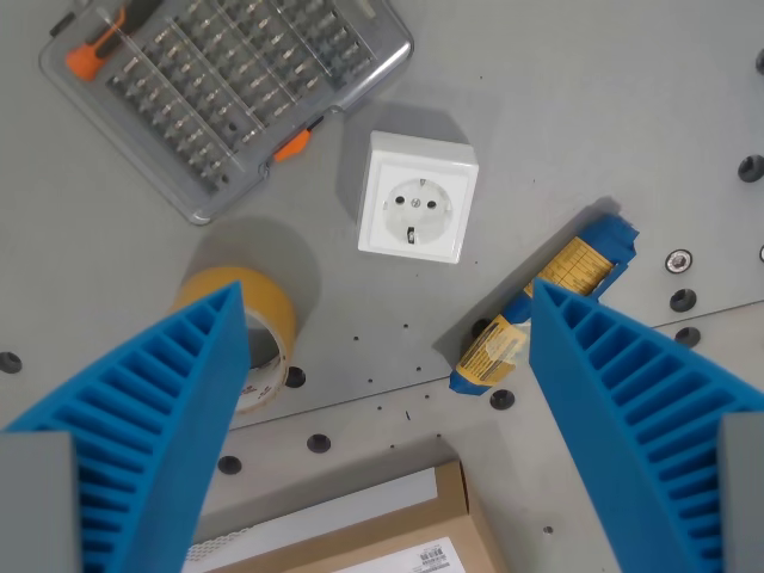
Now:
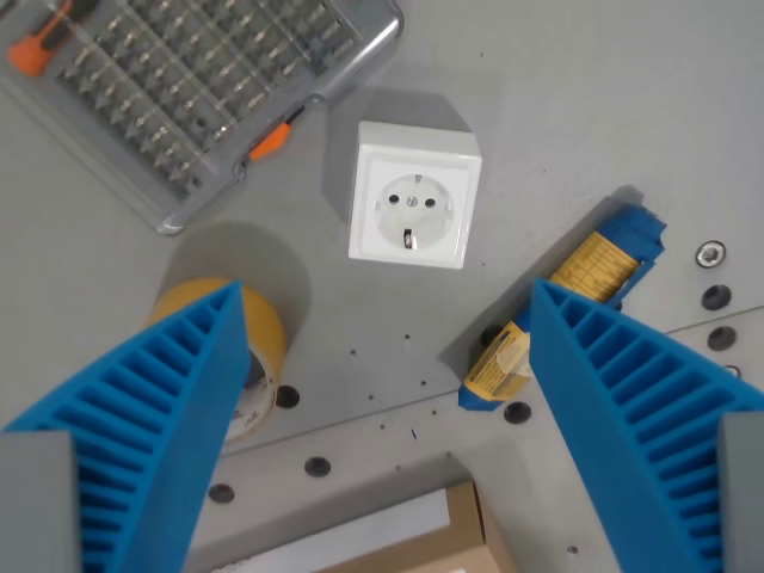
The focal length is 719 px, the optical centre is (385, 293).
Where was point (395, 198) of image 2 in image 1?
[401, 199]
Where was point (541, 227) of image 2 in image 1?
[529, 231]
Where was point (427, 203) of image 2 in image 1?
[429, 204]
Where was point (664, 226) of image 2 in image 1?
[637, 233]
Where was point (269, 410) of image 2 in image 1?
[280, 385]
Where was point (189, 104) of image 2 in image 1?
[223, 110]
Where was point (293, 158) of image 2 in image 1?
[311, 161]
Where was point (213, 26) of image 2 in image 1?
[247, 43]
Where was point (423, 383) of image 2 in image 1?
[418, 369]
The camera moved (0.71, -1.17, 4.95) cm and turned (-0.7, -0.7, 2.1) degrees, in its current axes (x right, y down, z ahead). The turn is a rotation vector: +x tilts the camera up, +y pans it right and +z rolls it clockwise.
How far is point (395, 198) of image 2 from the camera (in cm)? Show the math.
Match in image 1: (401, 199)
Lens distortion: small
Corrected for the turn = (401, 199) rotated by (0.7, 0.7, -2.1) degrees = (406, 189)
Shift in x = 406 - 395 = 11 px
Pixels from centre = 406 - 385 = 21 px
Depth = (focal length × move right - pixels from centre × move ahead) / shift = (719 × 0.71 - 21 × 4.95) / 11 = (510.49 - 103.95) / 11 = 406.54 / 11 = 37.0 cm
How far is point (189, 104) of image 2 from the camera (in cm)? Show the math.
Match in image 1: (223, 110)
Lens distortion: small
Corrected for the turn = (223, 110) rotated by (0.7, 0.7, -2.1) degrees = (225, 107)
Shift in x = 225 - 189 = 36 px
Pixels from centre = 225 - 385 = -160 px
Depth = (focal length × move right - pixels from centre × move ahead) / shift = (719 × 0.71 - (-160) × 4.95) / 36 = (510.49 - (-792)) / 36 = 1302.49 / 36 = 36.2 cm
